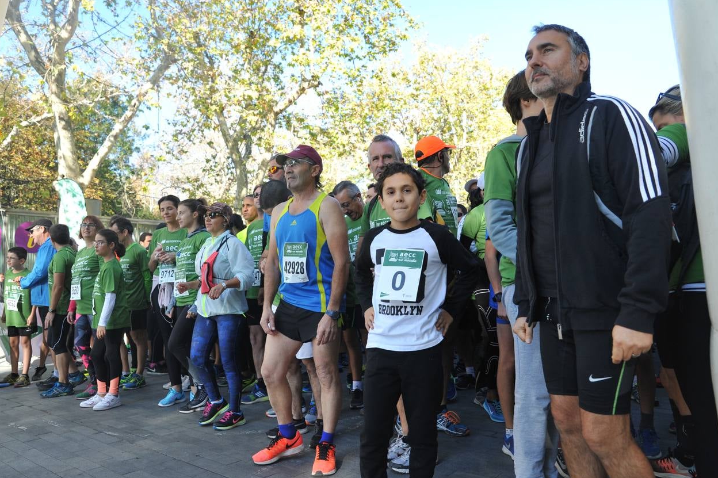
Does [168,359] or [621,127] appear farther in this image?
[168,359]

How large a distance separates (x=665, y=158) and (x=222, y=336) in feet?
13.6

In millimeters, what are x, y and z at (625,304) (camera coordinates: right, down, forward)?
(965, 237, 2099)

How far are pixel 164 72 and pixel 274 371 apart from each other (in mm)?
15985

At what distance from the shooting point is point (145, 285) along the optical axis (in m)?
7.95

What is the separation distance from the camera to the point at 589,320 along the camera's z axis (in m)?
2.26

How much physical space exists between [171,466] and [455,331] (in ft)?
9.30

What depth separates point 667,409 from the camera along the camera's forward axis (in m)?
5.09

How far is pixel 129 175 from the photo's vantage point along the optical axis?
107ft

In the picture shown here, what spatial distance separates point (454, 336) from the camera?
202 inches

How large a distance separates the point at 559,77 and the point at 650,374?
8.21 ft

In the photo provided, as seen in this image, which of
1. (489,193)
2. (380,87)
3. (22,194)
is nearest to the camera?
(489,193)

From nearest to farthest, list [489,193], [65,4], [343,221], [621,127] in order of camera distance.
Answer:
[621,127]
[489,193]
[343,221]
[65,4]

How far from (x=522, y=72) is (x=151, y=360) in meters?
7.34

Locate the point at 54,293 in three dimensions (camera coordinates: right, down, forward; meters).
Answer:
(-3.93, 0.70, 7.47)

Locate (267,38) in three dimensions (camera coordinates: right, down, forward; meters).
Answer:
(-2.75, -6.01, 17.32)

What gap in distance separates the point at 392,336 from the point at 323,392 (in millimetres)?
1221

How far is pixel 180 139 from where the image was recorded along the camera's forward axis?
1982 centimetres

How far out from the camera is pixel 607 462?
226 centimetres

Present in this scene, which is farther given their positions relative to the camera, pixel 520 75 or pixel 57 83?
pixel 57 83

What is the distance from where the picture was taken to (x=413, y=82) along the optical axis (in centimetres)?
3023

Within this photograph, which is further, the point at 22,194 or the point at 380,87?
the point at 22,194

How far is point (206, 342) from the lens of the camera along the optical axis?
18.3ft
